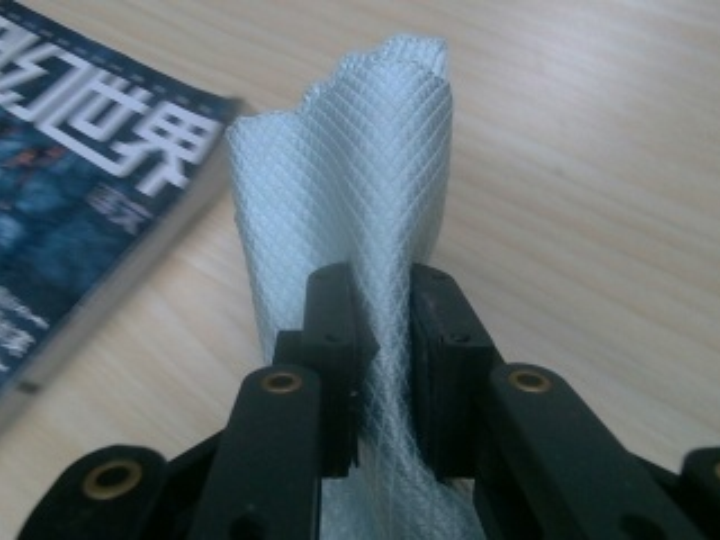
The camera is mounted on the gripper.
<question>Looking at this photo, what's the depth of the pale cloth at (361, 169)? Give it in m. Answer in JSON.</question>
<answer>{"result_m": 0.098}</answer>
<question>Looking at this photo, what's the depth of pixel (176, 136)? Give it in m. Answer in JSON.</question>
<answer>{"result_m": 0.198}</answer>
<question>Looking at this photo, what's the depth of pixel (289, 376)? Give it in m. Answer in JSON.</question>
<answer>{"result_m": 0.069}</answer>
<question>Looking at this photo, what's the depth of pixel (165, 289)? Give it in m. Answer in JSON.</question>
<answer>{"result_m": 0.176}</answer>
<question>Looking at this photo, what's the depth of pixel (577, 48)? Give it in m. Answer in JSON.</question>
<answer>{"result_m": 0.227}</answer>
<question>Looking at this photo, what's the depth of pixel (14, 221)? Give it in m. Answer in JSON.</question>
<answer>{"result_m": 0.182}</answer>
